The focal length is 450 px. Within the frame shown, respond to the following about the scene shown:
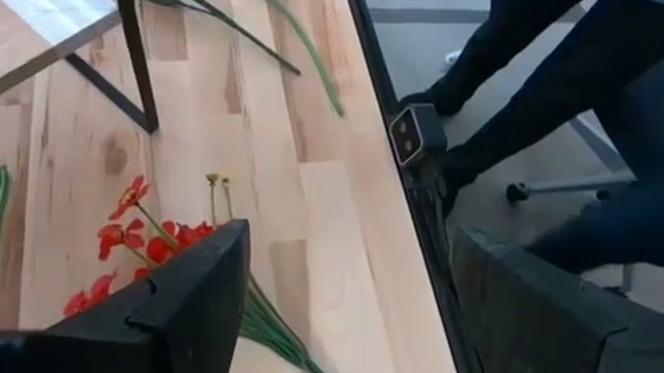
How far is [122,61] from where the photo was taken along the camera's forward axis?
0.405m

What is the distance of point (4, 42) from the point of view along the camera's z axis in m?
0.229

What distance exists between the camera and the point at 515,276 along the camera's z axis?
0.271ft

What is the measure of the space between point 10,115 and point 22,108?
11 millimetres

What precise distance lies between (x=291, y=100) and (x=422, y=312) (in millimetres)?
229

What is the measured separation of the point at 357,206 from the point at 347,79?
14.0 centimetres

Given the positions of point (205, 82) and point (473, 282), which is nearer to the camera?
point (473, 282)

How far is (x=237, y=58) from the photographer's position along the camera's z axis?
0.438m

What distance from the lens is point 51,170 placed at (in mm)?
352

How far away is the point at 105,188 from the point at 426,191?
10.86 inches

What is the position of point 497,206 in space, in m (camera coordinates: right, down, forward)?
(0.531, 0.063, 1.461)

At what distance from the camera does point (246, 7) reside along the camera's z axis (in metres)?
0.467

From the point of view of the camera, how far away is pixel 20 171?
0.345 m

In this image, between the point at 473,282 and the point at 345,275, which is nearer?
the point at 473,282

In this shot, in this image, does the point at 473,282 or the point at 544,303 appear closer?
the point at 544,303

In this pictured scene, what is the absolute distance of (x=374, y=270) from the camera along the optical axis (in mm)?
386

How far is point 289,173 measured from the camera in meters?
0.403

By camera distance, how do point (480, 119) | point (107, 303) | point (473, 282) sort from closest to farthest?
1. point (107, 303)
2. point (473, 282)
3. point (480, 119)

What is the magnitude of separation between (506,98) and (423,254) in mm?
1447

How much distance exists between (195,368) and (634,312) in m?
0.069

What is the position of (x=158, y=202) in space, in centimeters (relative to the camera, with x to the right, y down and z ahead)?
(-14.3, 1.3, 36.3)

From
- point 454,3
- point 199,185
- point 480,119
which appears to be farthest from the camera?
point 454,3

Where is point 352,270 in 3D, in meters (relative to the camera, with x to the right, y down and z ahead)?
(0.017, 0.070, 0.381)
